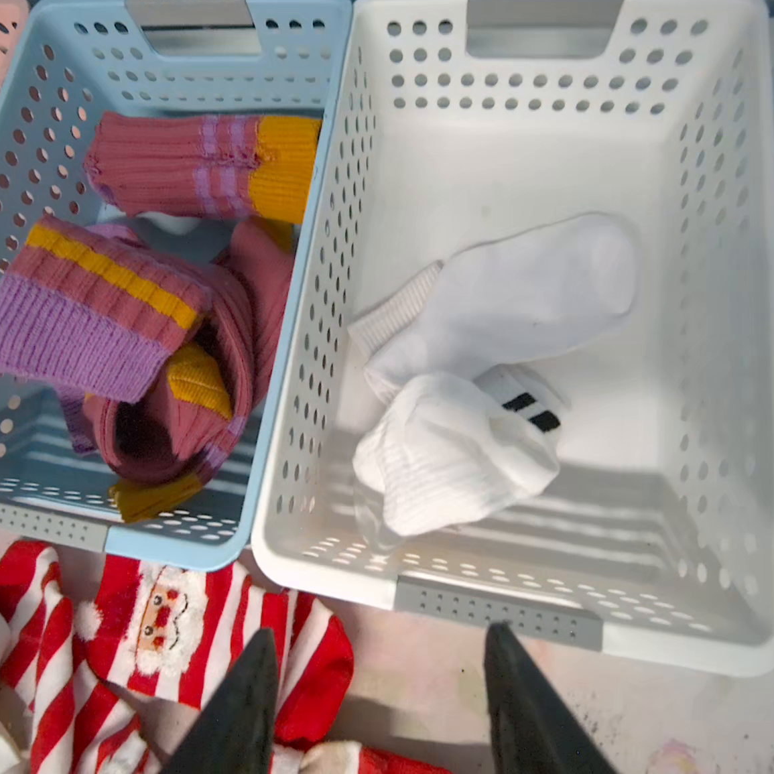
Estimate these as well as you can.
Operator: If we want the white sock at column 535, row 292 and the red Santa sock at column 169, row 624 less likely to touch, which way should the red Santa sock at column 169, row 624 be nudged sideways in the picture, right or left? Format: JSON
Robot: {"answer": "left"}
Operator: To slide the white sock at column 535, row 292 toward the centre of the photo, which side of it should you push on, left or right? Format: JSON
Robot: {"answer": "right"}
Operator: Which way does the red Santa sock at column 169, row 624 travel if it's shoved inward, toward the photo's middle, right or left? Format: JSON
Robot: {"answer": "right"}
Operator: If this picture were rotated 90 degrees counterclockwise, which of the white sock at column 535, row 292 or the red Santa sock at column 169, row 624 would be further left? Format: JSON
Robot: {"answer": "the white sock"}
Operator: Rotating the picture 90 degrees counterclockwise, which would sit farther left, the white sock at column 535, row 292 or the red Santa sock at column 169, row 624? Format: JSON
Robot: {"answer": "the white sock"}
